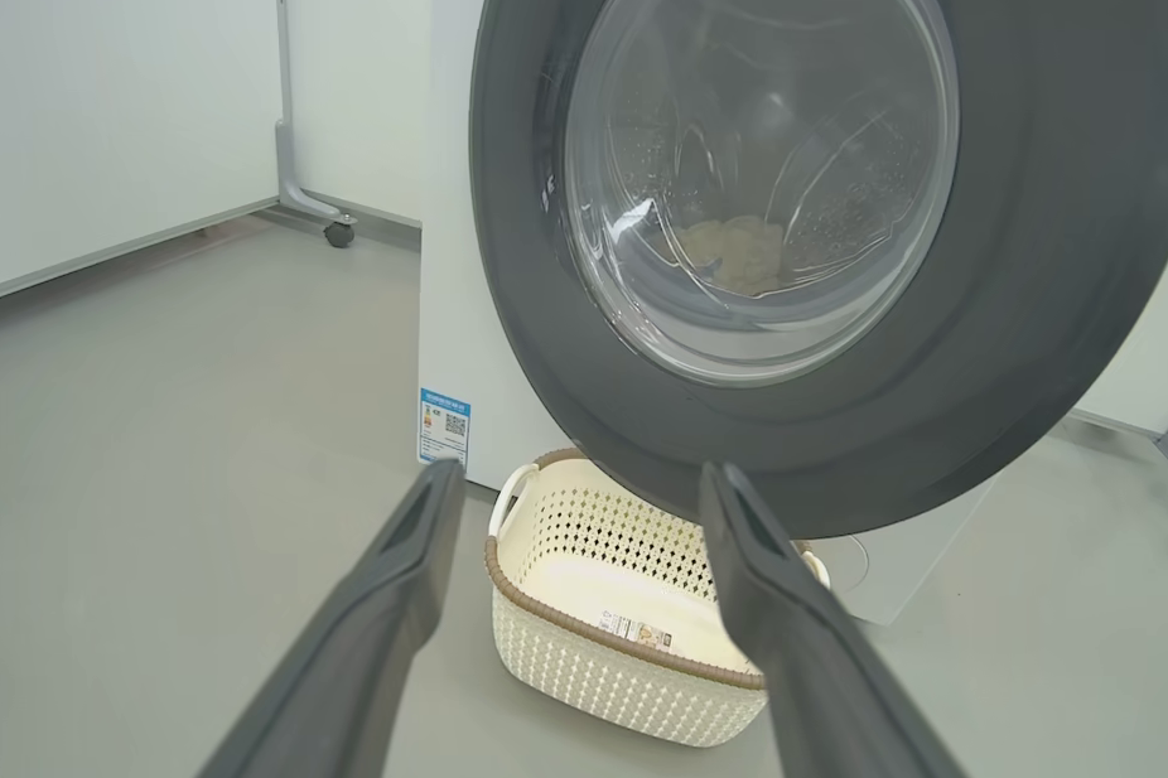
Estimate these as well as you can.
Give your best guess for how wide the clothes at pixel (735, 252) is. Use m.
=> 0.058 meters.
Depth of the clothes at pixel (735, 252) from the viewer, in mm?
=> 560 millimeters.
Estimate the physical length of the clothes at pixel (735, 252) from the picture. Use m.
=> 0.106 meters.
